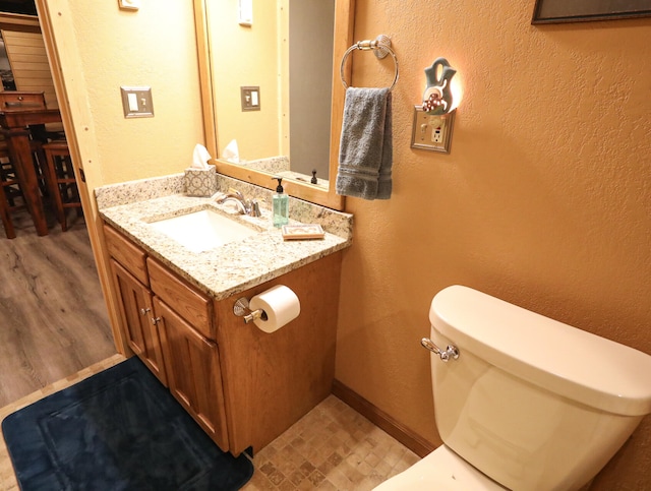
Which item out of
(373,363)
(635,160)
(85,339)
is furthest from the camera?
(85,339)

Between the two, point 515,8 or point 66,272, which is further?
point 66,272

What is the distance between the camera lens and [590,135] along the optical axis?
0.83m

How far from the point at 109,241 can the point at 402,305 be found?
1280 millimetres

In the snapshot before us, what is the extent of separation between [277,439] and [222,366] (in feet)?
1.79

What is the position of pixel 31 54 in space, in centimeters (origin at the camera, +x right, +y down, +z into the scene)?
(-379, -246, 480)

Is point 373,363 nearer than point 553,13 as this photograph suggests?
No

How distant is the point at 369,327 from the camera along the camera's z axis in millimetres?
1463

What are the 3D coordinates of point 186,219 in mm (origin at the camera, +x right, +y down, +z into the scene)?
(-624, -119, 1676)

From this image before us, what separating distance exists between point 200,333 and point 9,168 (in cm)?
435

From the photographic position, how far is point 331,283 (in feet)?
4.76

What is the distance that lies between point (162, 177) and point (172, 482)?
1.27m

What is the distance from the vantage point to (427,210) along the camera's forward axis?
1152 millimetres

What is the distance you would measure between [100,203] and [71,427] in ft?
3.05

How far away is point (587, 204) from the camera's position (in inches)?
34.3

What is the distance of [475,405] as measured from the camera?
0.95 m

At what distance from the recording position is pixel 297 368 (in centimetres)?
147

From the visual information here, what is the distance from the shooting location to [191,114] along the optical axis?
5.86ft

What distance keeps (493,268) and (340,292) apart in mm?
627

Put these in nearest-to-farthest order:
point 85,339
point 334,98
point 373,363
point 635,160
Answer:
point 635,160 < point 334,98 < point 373,363 < point 85,339

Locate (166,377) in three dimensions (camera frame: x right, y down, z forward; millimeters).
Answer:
(-681, 566, 1595)

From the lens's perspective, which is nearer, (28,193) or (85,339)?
(85,339)

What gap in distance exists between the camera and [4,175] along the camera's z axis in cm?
366
